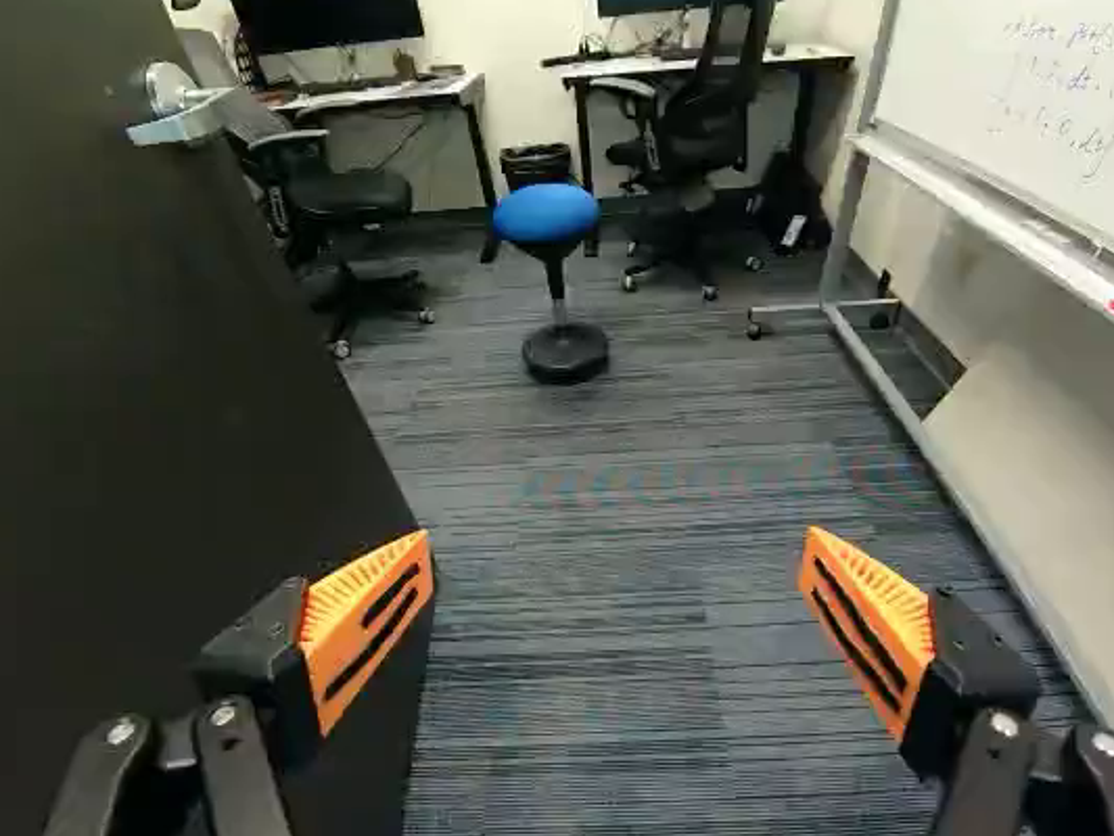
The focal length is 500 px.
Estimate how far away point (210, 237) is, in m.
0.552
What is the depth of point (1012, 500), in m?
1.122
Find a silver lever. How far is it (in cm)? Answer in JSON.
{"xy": [174, 88], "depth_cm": 51.6}
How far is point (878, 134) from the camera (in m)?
1.404
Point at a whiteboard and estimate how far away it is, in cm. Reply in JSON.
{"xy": [1071, 57], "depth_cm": 78.8}
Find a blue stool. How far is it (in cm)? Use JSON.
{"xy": [546, 220], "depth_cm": 140.0}
